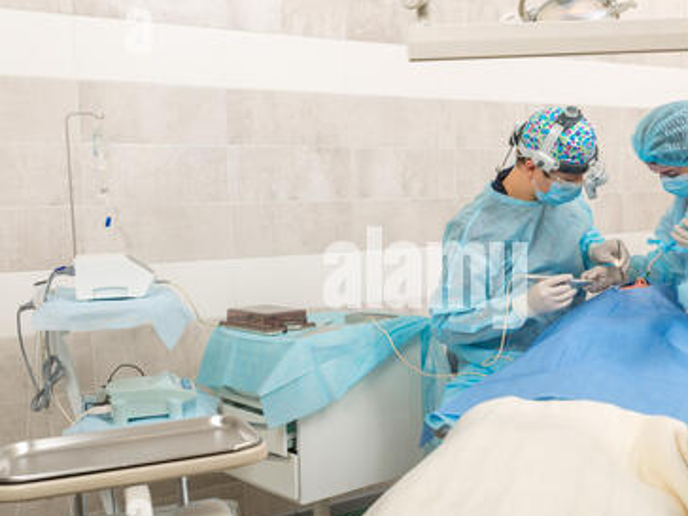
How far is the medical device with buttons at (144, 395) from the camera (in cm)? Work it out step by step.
Endpoints: (104, 403), (197, 394)
Real span ≈ 21.4 cm
Span in the image = √((197 − 104)² + (403 − 394)²) = 93 px
Focal length ≈ 820 px
Distance = focal length × real span ÷ span in the image = 820 × 21.4 ÷ 93 = 188.7 cm
